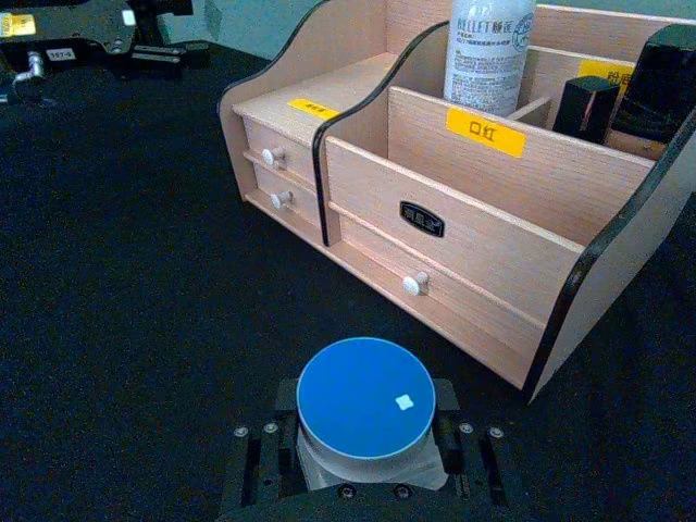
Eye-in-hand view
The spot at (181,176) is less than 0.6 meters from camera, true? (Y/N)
Y.
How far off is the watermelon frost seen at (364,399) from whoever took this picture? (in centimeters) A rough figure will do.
The depth is 14 centimeters.
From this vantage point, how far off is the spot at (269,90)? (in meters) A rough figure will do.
It's roughly 0.34 meters from the lens.
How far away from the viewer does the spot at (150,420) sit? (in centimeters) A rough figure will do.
Roughly 23 centimeters.
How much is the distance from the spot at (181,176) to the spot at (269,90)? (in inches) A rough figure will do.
Straight line: 5 inches.
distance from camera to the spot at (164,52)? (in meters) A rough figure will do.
Maybe 0.33 meters.
